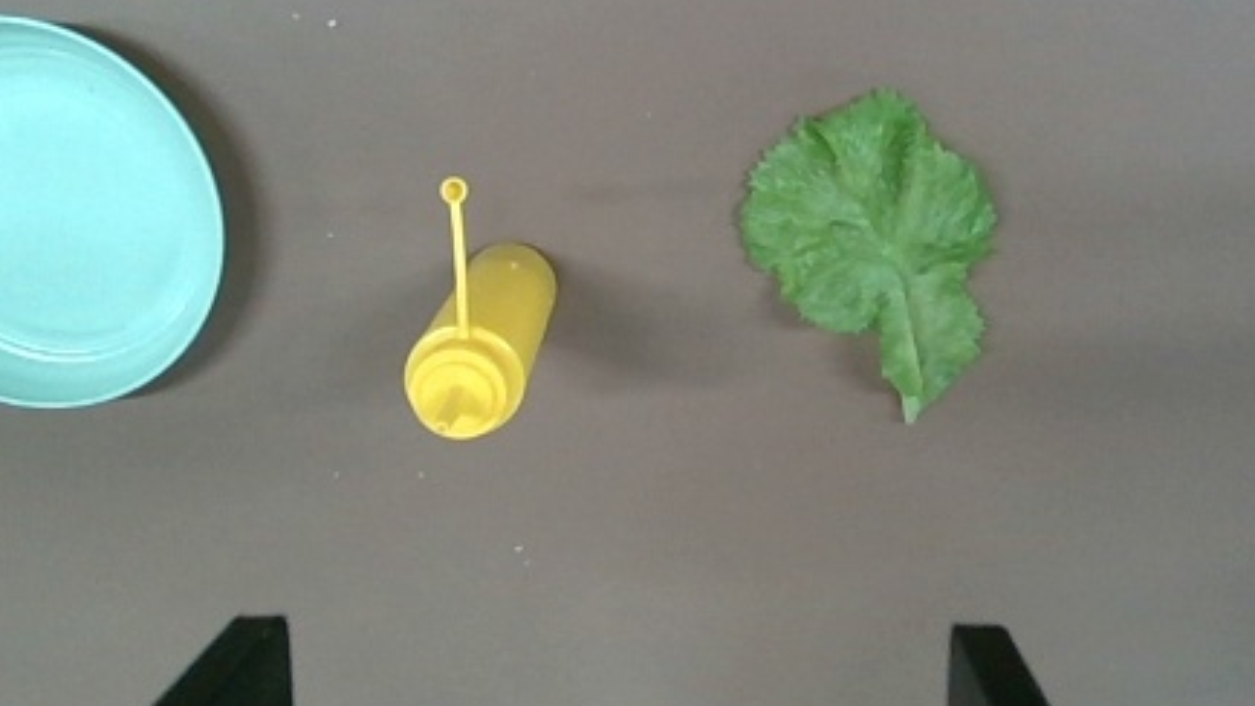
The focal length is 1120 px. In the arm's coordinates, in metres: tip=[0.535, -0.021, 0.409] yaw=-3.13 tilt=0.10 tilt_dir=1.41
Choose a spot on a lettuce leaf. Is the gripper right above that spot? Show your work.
Lettuce leaf: pixel (866, 215)
Going straight down, the gripper lands at: (689, 183)
Gap right in the picture: about 0.088 m
Gap up in the picture: about -0.015 m
Picture right, in the arm's axes = (cos(yaw), sin(yaw)) = (cos(-3.13), sin(-3.13)) = (-1.000, -0.012)
Picture up, in the arm's axes = (-sin(yaw), cos(yaw)) = (0.012, -1.000)
Move = gap right * picture right + gap up * picture up = 0.088 * (-1.000, -0.012) + (-0.015) * (0.012, -1.000) = (-0.088, 0.014) m
Goal = tip + move = (0.535, -0.021) + (-0.088, 0.014) = (0.447, -0.007) m
Length of the move = sqrt((-0.088)^2 + 0.014^2) = 0.089 m
Lined up (within 0.02 m)? 0.089 >= 0.02, so no
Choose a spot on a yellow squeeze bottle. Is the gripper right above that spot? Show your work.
Yellow squeeze bottle: pixel (475, 354)
Going straight down, the gripper lands at: (689, 183)
Gap right in the picture: about -0.079 m
Gap up in the picture: about -0.042 m
Picture right, in the arm's axes = (cos(yaw), sin(yaw)) = (cos(-3.13), sin(-3.13)) = (-1.000, -0.012)
Picture up, in the arm's axes = (-sin(yaw), cos(yaw)) = (0.012, -1.000)
Move = gap right * picture right + gap up * picture up = -0.079 * (-1.000, -0.012) + (-0.042) * (0.012, -1.000) = (0.078, 0.043) m
Goal = tip + move = (0.535, -0.021) + (0.078, 0.043) = (0.613, 0.022) m
Length of the move = sqrt(0.078^2 + 0.043^2) = 0.089 m
Lined up (within 0.02 m)? 0.089 >= 0.02, so no
